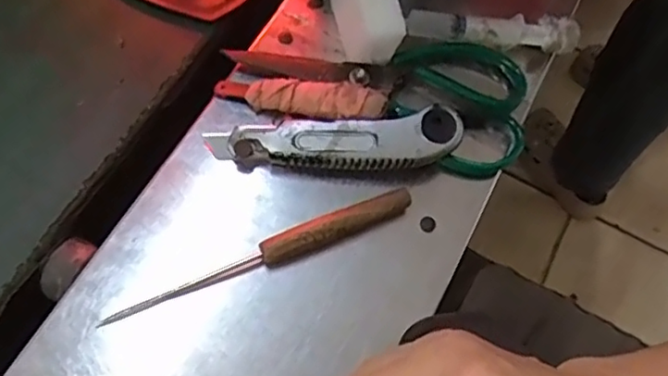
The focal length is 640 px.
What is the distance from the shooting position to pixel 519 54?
50.1 centimetres

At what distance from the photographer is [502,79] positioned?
0.47m

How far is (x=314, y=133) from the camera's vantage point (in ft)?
1.34

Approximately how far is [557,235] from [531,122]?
260mm

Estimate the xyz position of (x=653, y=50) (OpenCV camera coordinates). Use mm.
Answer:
(570, -245, 1135)

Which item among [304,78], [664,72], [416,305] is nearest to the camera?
[416,305]

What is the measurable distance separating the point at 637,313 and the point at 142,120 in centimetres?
132.6

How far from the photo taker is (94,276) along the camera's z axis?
38.0cm

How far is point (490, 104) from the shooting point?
447 millimetres

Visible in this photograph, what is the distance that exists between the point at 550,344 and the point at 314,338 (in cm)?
20.1

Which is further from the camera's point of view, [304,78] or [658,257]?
[658,257]

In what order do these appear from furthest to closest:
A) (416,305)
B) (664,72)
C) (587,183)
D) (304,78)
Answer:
(587,183) > (664,72) > (304,78) > (416,305)

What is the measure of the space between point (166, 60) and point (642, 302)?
129.9cm

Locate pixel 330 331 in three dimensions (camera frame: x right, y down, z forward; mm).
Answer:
(-2, 85, 377)

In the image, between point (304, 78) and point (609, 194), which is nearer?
point (304, 78)

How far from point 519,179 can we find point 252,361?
1.12 meters

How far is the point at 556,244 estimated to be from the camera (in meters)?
1.39

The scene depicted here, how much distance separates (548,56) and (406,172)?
15.2 cm

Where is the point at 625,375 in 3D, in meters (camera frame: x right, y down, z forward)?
(0.118, 0.076, 0.258)

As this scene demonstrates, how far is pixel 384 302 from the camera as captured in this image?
1.278 ft

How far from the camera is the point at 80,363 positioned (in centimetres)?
35.6

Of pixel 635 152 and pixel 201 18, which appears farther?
pixel 635 152

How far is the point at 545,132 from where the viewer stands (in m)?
1.33
